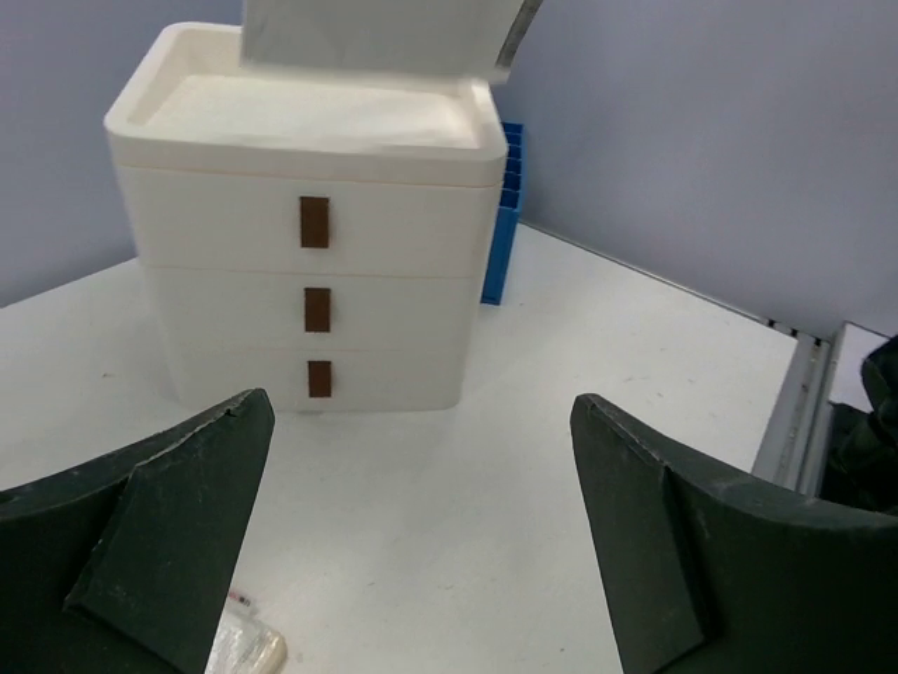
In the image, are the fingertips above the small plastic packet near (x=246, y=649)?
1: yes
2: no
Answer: 1
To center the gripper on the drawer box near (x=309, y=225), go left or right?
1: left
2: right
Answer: 1
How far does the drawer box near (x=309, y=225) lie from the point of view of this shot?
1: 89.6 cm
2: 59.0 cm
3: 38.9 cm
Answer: 3
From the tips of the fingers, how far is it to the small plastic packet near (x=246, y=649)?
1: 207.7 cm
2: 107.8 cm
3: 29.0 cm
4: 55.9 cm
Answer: 3
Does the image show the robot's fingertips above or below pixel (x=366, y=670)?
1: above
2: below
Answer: 1
